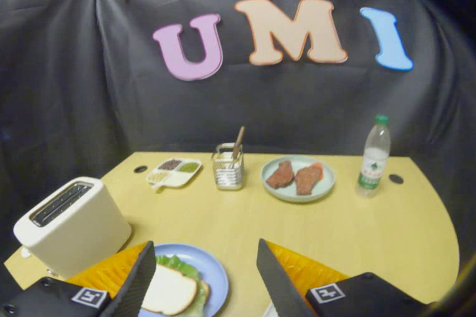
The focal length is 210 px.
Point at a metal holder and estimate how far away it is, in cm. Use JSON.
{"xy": [228, 168], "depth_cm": 54.1}
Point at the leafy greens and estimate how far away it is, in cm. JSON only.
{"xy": [178, 263], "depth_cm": 33.4}
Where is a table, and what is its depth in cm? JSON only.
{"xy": [367, 228], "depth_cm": 33.0}
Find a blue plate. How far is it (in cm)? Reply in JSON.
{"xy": [213, 285], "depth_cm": 29.5}
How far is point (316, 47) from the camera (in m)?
0.51
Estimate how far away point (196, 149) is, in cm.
97.2
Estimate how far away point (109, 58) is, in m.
0.84
